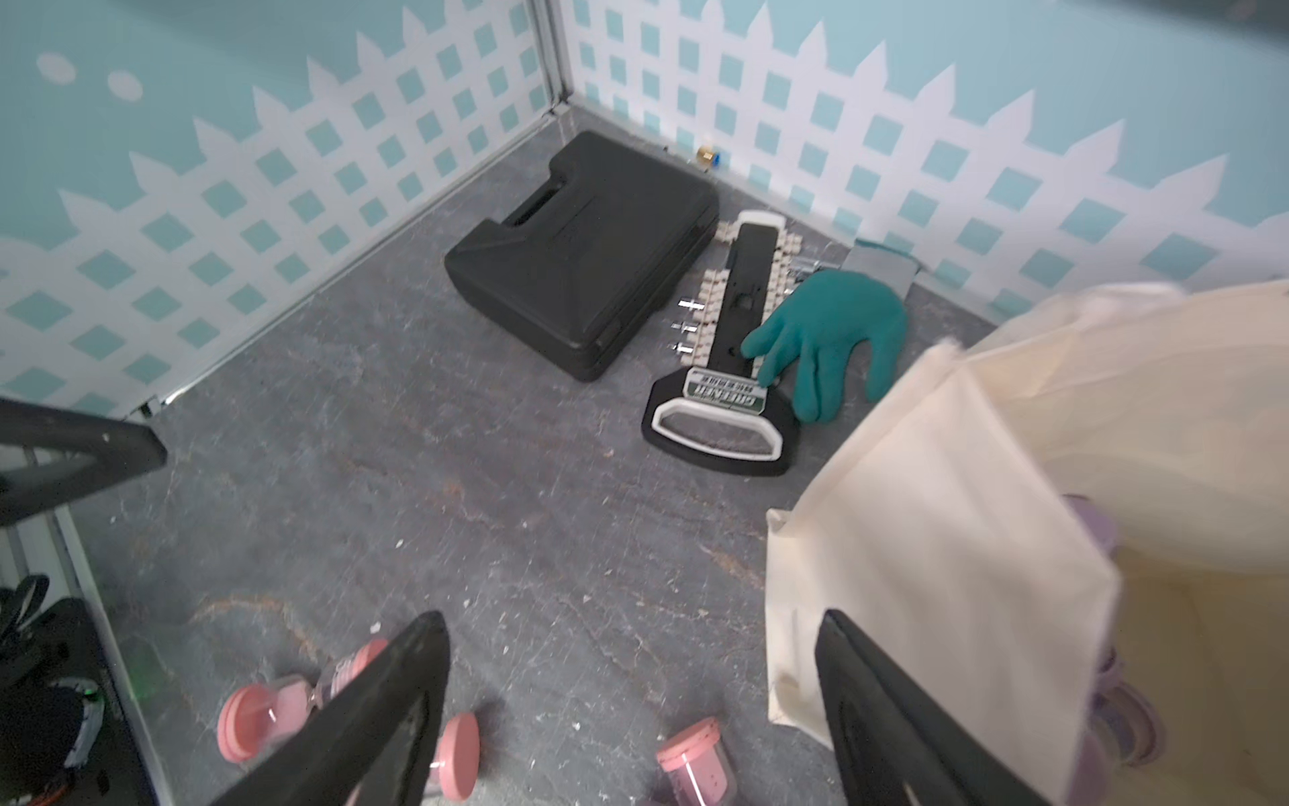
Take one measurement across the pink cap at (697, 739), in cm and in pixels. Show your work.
Real span ≈ 4.2 cm
Endpoints: (658, 762), (719, 727)
Span in pixels = √((719 - 658)² + (762 - 727)²) = 70 px
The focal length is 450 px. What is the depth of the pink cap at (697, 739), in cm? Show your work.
Depth = focal length × real span / span in pixels = 450 × 4.2 / 70 = 27.0 cm
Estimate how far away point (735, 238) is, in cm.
50.2
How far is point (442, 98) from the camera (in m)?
0.602
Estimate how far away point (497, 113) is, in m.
0.673
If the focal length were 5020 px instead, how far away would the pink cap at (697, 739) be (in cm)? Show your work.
Depth = focal length × real span / span in pixels = 5020 × 4.2 / 70 = 301.2 cm
